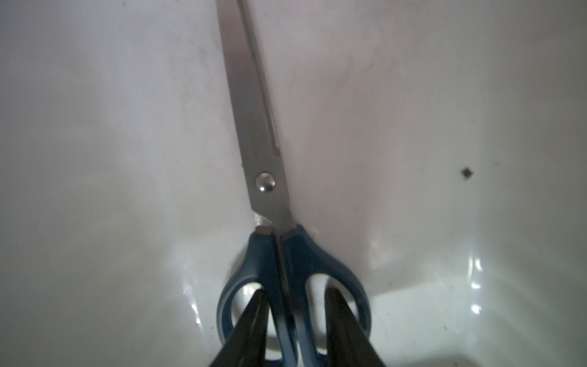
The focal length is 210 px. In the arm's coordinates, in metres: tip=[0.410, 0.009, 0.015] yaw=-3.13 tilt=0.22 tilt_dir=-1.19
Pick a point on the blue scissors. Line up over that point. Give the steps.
Blue scissors: pixel (284, 257)
Going straight down, the gripper lands at: (293, 300)
Error right in the picture ~ -0.004 m
Error up in the picture ~ 0.020 m
Picture right, in the arm's axes = (cos(yaw), sin(yaw)) = (cos(-3.13), sin(-3.13)) = (-1.000, -0.012)
Picture up, in the arm's axes = (-sin(yaw), cos(yaw)) = (0.012, -1.000)
Move = error right * picture right + error up * picture up = -0.004 * (-1.000, -0.012) + 0.020 * (0.012, -1.000) = (0.004, -0.020) m
New position = tip + move = (0.410, 0.009) + (0.004, -0.020) = (0.414, -0.011) m
Distance to move = sqrt(0.004**2 + (-0.020)**2) = 0.02040 m
Already lined up (within 0.02 m)? 0.02040 >= 0.02, so no
